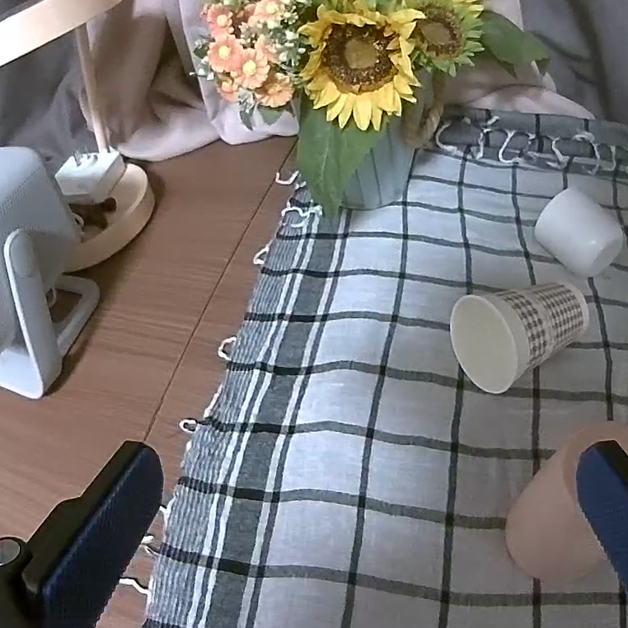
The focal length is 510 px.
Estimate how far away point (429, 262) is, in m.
0.470
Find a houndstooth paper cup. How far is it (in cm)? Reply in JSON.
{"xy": [516, 332], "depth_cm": 32.7}
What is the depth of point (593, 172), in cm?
55.4
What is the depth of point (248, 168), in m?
0.606
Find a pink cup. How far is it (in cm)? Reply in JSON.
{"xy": [549, 517], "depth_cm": 24.4}
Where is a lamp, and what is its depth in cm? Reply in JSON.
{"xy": [87, 89], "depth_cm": 52.1}
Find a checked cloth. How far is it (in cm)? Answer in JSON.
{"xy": [359, 485], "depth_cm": 32.8}
